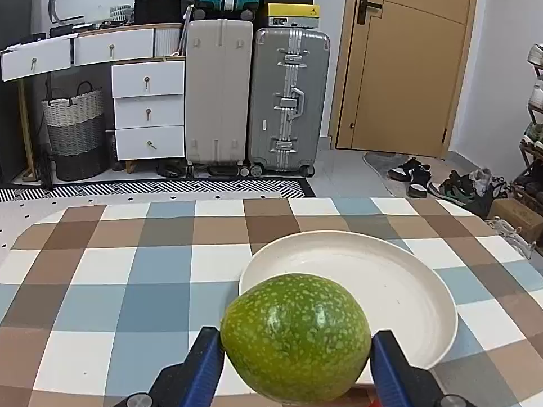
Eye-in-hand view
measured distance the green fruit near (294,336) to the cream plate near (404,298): 10.1 inches
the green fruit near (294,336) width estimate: 1.8 inches
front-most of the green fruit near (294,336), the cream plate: the green fruit
